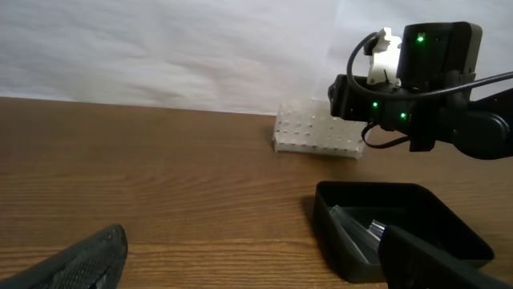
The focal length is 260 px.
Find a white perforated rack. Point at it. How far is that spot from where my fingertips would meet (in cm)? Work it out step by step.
Where the fingertips would meet: pixel (251, 241), depth ≈ 9.6 cm
White perforated rack: pixel (313, 132), depth ≈ 49.0 cm
Ahead = object depth − fingertip depth = 49.0 − 9.6 = 39.4 cm
Right of the fingertips ≈ 11.7 cm
Down from the fingertips ≈ -5.9 cm
Distance = √(ahead² + right² + down²) = √(39.4² + 11.7² + (-5.9)²) = 41.5 cm
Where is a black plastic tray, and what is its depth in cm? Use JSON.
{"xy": [406, 205], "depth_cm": 39.8}
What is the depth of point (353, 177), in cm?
46.8
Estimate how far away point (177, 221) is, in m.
0.329
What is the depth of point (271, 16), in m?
0.547
